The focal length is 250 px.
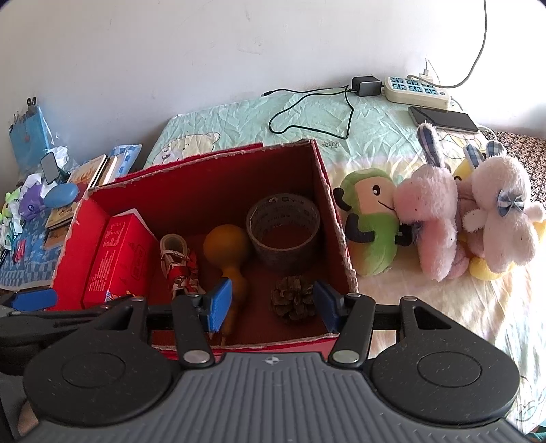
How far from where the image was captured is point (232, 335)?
0.850 ft

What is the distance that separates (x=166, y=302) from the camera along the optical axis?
0.976 ft

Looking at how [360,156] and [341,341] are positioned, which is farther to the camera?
[360,156]

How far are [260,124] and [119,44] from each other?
0.444 meters

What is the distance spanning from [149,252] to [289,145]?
237mm

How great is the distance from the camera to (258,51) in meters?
0.510

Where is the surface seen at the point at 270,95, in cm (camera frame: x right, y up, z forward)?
(-0.7, 32.2, 59.9)

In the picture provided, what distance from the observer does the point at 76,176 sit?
1.726 ft

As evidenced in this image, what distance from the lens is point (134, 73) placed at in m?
0.515

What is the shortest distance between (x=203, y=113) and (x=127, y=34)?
0.313 m

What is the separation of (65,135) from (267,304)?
863 millimetres

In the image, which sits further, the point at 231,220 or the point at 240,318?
the point at 231,220

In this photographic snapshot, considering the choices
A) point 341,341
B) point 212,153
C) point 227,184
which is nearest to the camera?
point 341,341

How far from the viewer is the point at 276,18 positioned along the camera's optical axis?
0.443 m

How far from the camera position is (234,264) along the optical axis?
28.4cm

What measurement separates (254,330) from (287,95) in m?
0.546

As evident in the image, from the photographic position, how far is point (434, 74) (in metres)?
0.489

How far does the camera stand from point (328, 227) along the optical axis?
23.2 centimetres

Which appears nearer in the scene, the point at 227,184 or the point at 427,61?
the point at 227,184

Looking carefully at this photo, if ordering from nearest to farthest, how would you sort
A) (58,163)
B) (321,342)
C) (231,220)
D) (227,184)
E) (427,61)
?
(321,342) → (227,184) → (231,220) → (427,61) → (58,163)

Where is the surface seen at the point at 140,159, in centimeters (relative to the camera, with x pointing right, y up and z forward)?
(-42.3, 19.5, 72.2)

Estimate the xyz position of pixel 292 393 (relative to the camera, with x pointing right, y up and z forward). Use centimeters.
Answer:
(0.4, -3.7, 4.5)

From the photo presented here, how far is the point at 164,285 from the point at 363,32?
0.665m
